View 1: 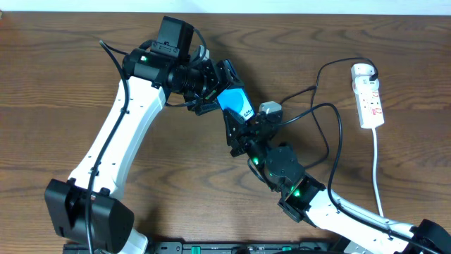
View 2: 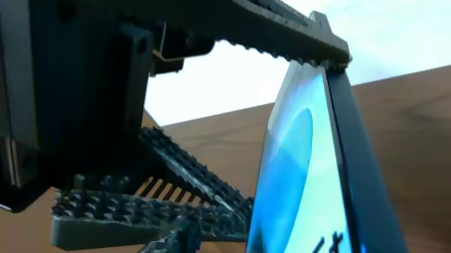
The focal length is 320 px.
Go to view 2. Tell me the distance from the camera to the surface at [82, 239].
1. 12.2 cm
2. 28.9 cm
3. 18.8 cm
1
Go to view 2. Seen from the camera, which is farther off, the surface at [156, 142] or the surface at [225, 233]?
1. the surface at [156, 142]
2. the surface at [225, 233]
1
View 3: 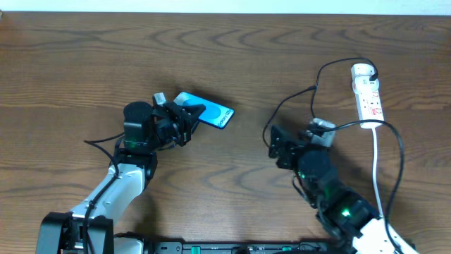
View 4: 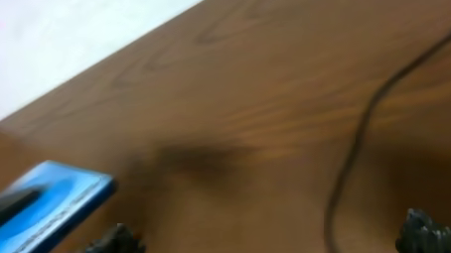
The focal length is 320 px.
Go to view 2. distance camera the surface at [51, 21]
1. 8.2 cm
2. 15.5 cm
1
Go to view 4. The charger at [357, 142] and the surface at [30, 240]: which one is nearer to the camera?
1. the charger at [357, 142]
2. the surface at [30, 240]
2
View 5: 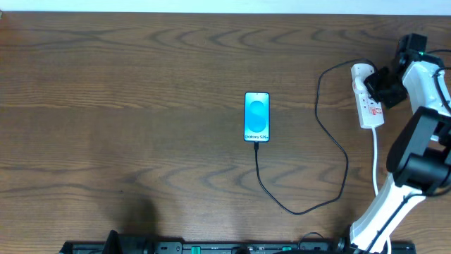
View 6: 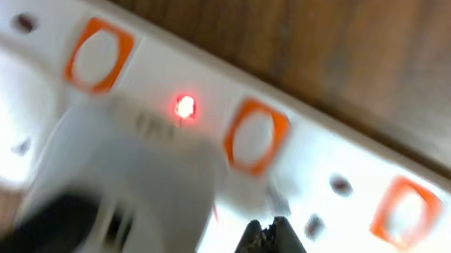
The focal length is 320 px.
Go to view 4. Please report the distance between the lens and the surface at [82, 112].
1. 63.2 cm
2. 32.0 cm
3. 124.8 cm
1
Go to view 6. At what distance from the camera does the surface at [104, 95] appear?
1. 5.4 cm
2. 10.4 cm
2
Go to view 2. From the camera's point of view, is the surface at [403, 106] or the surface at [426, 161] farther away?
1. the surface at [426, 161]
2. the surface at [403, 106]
2
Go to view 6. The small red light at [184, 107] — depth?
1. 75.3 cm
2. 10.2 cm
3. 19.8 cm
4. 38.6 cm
2
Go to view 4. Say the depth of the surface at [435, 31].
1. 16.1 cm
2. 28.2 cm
2
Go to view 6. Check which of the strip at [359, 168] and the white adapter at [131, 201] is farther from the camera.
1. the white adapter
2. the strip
2
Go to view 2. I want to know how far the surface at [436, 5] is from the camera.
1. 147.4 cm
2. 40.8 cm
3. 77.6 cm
2
